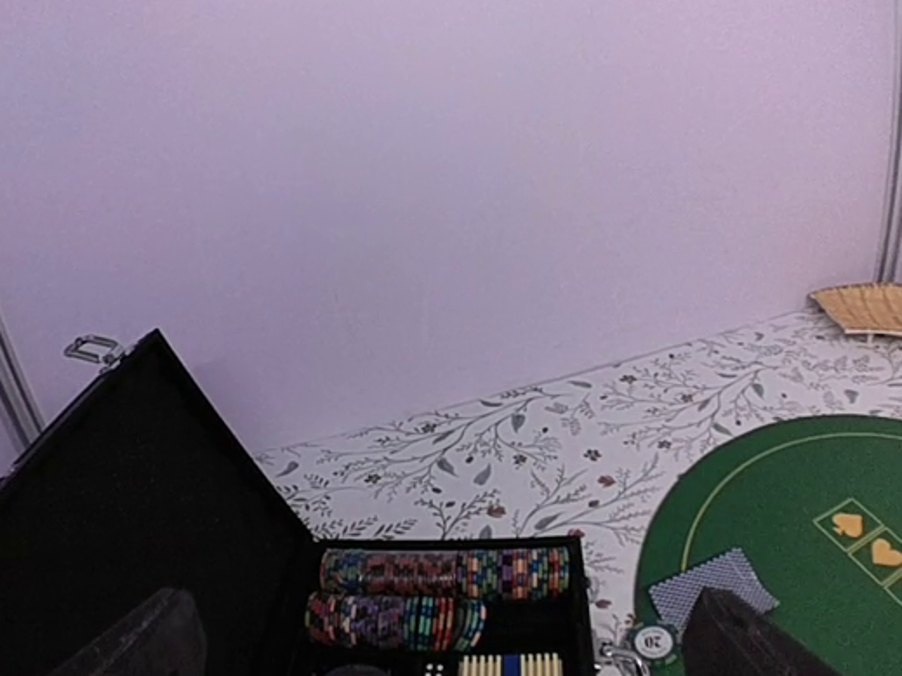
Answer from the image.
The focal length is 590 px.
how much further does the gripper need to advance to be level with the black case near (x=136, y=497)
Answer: That'd be 6.7 in.
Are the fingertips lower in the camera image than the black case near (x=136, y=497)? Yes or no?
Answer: Yes.
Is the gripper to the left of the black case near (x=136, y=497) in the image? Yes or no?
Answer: no
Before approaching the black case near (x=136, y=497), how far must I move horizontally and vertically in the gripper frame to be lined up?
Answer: You'd move 7.0 in left and 5.2 in down.
